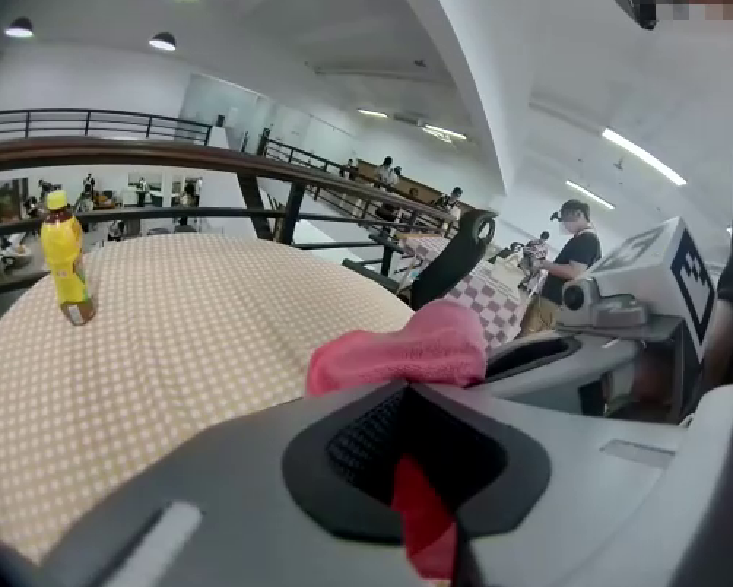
Can you tell how far the spot at (346,291) is from the camera?
[a] 2 ft [b] 1 ft
a
What's the camera's distance to the spot at (231,231)?
[a] 31 ft [b] 14 ft
b
How far back from the lens is the spot at (446,270)? No need to be exact.
3 ft
